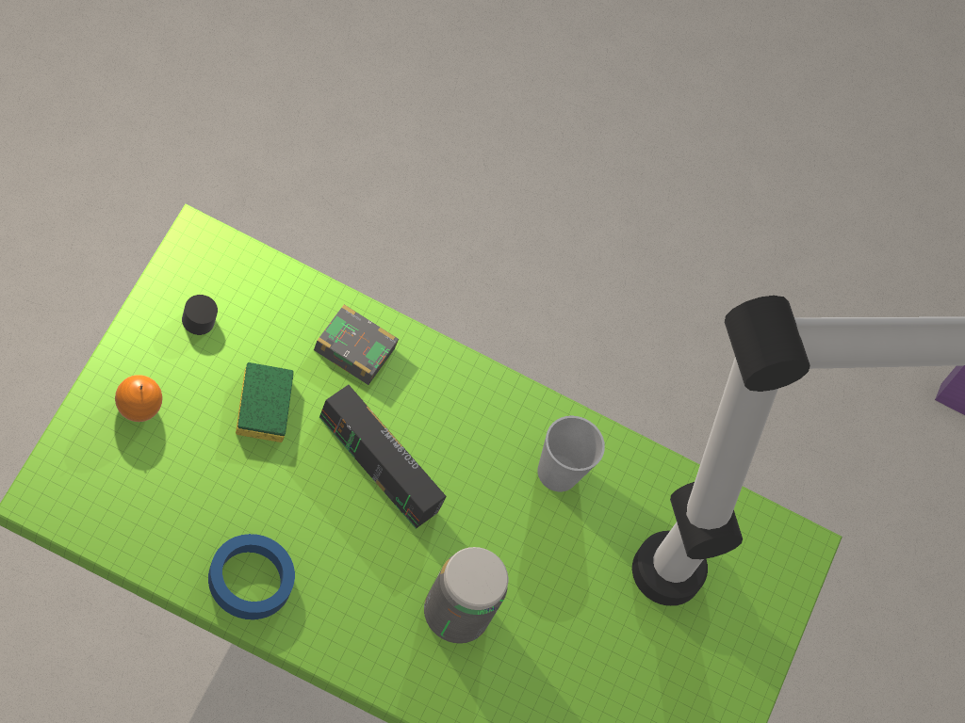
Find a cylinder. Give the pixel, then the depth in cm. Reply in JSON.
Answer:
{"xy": [199, 314], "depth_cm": 328.1}

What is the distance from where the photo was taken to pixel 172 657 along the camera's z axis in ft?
12.732

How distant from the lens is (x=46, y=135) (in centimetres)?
425.6

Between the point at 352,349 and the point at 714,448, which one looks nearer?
the point at 714,448

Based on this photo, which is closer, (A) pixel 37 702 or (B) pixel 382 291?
(A) pixel 37 702

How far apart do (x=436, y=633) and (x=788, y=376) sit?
2.297 feet

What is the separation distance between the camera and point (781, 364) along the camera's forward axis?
2651 mm

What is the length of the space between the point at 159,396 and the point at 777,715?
133.9 centimetres

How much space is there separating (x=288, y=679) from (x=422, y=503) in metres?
0.799

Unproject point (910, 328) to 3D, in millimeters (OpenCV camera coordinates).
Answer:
(471, -37, 2791)

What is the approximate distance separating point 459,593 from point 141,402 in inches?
18.62

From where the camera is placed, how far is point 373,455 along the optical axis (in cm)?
322.2

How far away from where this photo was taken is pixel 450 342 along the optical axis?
3.383 metres

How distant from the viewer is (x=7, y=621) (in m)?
3.848

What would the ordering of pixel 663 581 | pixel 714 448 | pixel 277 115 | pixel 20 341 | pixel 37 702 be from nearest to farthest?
pixel 714 448, pixel 663 581, pixel 37 702, pixel 20 341, pixel 277 115

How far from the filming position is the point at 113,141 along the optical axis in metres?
4.279

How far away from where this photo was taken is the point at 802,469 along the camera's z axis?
4.284 m

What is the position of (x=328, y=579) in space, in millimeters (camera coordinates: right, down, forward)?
(-194, 274, 3185)
